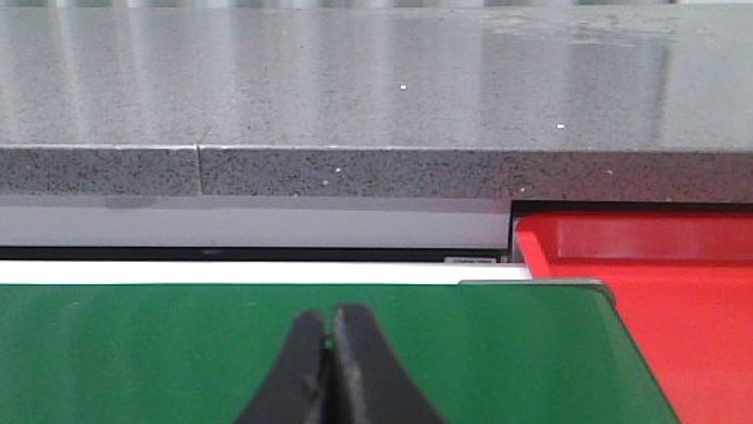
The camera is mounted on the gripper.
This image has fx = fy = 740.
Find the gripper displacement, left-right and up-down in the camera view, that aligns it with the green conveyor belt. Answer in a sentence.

Aligning the claw with the green conveyor belt in the tool frame takes 143 millimetres to the left and 131 millimetres down.

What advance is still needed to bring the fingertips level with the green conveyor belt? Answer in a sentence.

The fingertips would draw even with the green conveyor belt after a forward move of 162 millimetres.

